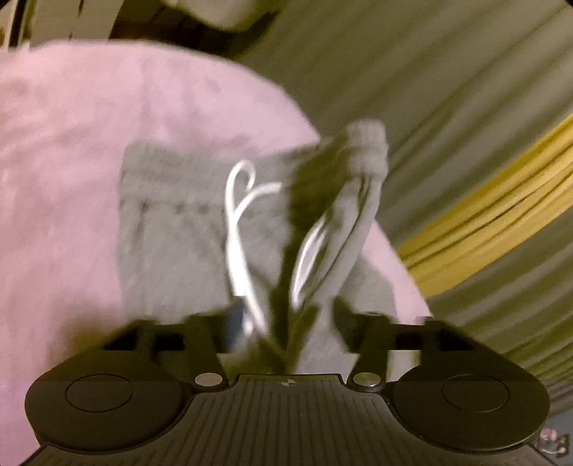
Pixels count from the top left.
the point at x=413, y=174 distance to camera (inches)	38.9
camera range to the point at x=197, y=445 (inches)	1.5
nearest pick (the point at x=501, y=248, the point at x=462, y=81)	point at x=462, y=81
